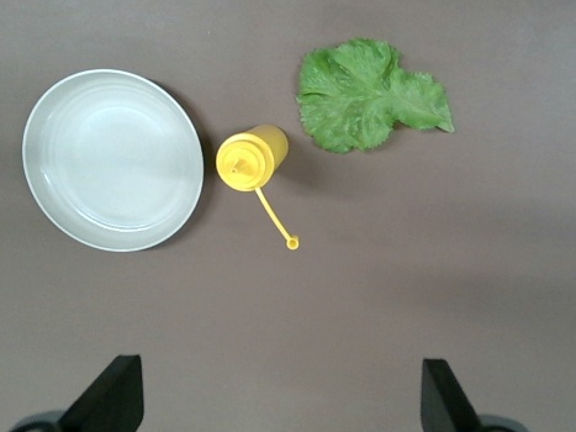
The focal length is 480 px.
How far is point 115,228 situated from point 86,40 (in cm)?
20.8

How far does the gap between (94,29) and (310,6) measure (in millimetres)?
231

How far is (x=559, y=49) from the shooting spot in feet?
1.53

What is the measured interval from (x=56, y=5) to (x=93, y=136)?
0.463ft

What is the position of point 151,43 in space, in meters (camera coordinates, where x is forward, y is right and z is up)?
(0.509, -0.145, 0.183)

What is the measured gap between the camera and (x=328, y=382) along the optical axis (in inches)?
23.47

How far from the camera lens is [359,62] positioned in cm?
47.0

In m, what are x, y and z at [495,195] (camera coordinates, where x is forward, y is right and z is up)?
(0.514, 0.229, 0.022)

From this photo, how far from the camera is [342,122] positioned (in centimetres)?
49.9

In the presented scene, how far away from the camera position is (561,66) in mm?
471

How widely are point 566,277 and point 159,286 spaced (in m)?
0.48

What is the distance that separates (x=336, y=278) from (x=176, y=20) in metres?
0.33

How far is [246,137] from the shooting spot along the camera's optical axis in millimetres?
392

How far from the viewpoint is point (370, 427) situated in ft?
1.99

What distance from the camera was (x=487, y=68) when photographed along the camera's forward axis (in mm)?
480

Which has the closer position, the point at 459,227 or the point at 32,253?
the point at 459,227

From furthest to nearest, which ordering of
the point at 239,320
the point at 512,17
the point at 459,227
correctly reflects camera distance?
the point at 239,320 → the point at 459,227 → the point at 512,17

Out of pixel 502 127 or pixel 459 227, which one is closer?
pixel 502 127

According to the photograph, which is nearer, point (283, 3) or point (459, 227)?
point (283, 3)

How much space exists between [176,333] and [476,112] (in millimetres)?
434

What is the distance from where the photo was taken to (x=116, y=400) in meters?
0.14

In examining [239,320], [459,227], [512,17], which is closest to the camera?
[512,17]

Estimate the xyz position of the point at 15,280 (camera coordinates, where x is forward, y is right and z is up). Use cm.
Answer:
(60.1, -33.0, -7.8)
